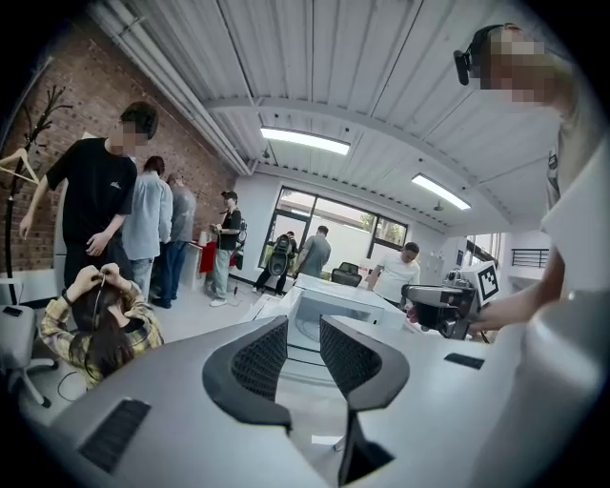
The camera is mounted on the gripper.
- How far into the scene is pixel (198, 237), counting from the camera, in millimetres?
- approx. 2603 mm
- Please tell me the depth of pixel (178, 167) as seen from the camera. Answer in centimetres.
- approx. 167.1 cm
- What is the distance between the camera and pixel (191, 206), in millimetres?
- approx. 1366 mm
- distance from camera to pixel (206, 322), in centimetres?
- approx. 147.4 cm
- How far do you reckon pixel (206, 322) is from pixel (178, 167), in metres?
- approx. 2.340 m
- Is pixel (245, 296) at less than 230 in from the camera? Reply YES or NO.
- YES
